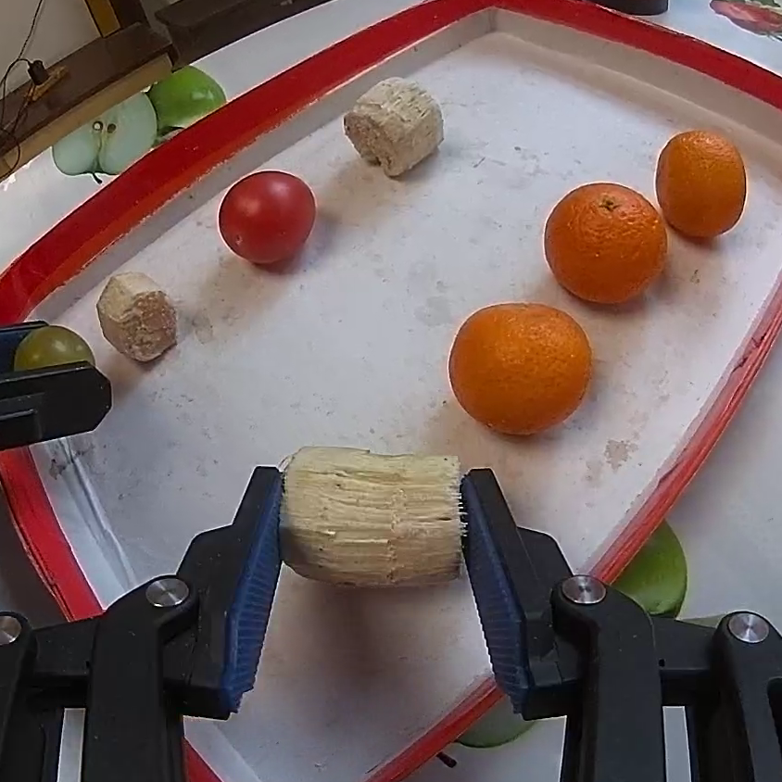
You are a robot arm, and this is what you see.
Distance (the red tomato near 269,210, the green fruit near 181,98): 13.5 centimetres
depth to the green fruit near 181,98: 26.3 centimetres
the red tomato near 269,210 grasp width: 3.0 centimetres
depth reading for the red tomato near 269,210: 17.6 centimetres
